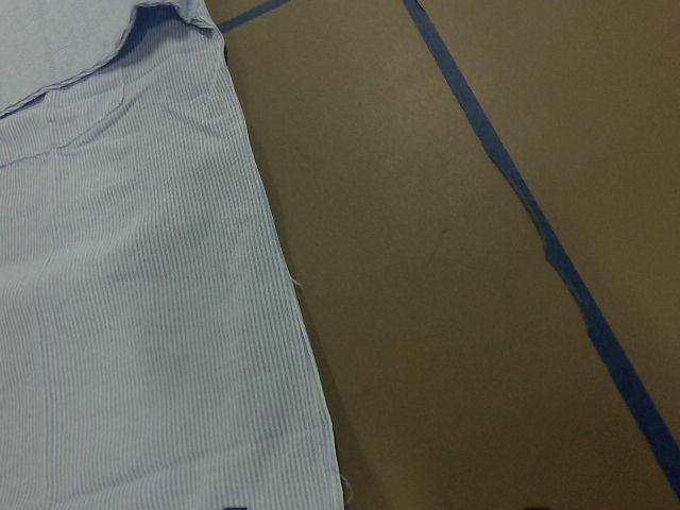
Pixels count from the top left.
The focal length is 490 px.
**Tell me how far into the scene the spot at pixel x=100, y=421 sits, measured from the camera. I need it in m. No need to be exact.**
About 0.27 m

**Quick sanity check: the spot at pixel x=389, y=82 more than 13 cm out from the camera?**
Yes

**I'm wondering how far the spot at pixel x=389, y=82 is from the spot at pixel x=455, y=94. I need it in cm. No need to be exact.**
About 4 cm

